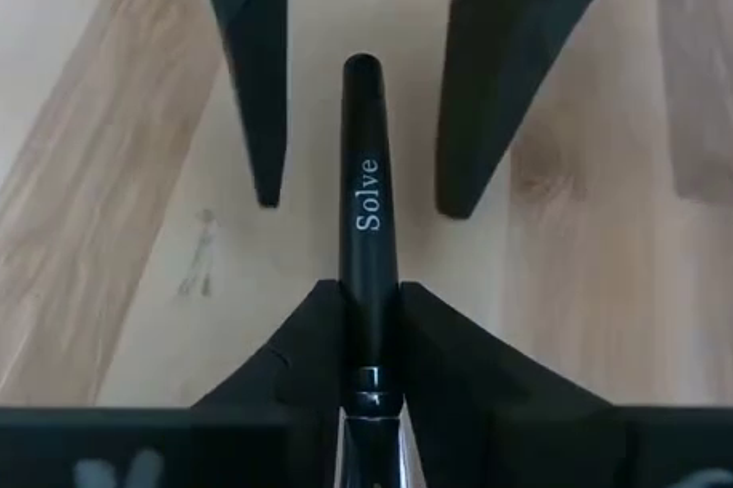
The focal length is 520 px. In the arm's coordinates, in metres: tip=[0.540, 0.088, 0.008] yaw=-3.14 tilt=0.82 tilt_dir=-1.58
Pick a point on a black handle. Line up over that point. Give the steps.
Black handle: at (362, 263)
Going straight down, the gripper lands at: (369, 297)
Offset right in the picture ≈ -0.002 m
Offset up in the picture ≈ 0.004 m
Picture right, in the arm's axes = (cos(yaw), sin(yaw)) = (cos(-3.14), sin(-3.14)) = (-1.000, -0.002)
Picture up, in the arm's axes = (-sin(yaw), cos(yaw)) = (0.002, -1.000)
Move = offset right × picture right + offset up × picture up = -0.002 × (-1.000, -0.002) + 0.004 × (0.002, -1.000) = (0.002, -0.004) m
Goal = tip + move = (0.540, 0.088) + (0.002, -0.004) = (0.542, 0.084) m
Distance to move = √(0.002² + (-0.004)²) = 0.004 m
Lined up to begin with (within 0.02 m)? 0.004 < 0.02, so yes
